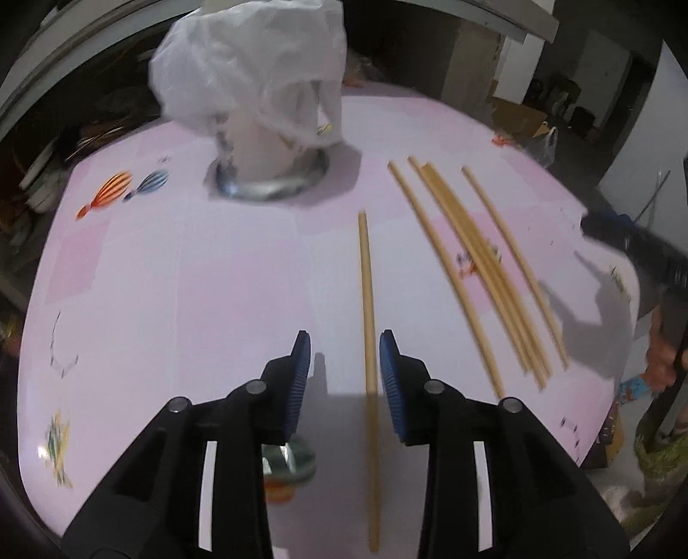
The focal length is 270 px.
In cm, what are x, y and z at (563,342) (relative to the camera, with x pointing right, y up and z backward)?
(18.9, -6.0, -16.6)

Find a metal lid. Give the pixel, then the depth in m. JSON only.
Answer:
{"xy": [274, 189], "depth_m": 0.217}

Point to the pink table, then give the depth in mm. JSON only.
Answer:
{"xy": [172, 301], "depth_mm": 163}

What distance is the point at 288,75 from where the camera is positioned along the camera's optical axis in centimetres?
12.4

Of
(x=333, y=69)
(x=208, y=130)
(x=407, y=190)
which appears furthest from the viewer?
(x=407, y=190)

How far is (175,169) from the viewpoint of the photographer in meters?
0.240

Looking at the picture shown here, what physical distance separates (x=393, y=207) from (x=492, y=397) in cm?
17.4

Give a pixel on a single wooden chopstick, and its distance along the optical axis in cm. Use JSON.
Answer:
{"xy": [367, 301], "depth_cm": 17.7}

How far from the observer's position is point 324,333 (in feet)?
0.534

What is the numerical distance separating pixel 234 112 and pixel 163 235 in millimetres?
122

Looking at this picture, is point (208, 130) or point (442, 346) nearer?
point (442, 346)

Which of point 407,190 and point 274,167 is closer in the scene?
point 274,167

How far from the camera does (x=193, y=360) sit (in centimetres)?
14.3

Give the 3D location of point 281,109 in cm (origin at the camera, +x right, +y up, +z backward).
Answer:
(-4.2, 10.6, -14.4)

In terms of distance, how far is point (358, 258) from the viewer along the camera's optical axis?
195 mm

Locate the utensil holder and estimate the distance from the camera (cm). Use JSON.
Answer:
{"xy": [267, 146], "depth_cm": 18.7}

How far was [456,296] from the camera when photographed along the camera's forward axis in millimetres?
185

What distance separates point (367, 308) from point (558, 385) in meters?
0.172

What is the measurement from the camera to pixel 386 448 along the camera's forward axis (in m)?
0.127

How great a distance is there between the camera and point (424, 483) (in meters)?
0.114

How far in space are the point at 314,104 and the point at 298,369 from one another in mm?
169
